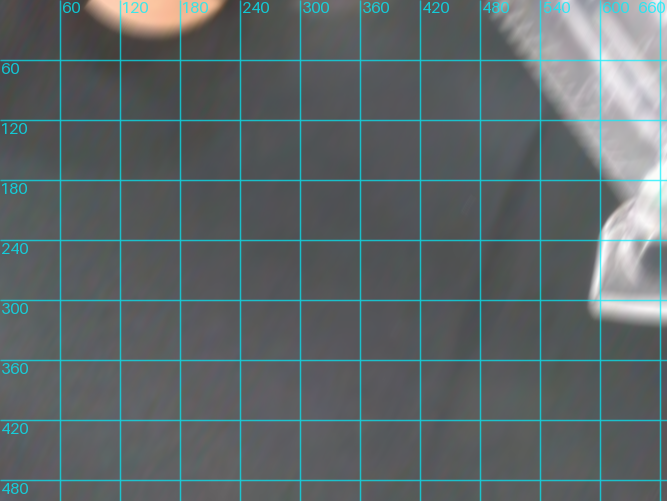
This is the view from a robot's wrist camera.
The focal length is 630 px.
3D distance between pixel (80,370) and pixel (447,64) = 0.213 m
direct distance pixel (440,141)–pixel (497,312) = 0.083 m
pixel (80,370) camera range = 0.270 m
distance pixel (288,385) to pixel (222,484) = 0.049 m
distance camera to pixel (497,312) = 0.290 m
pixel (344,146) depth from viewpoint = 0.291 m
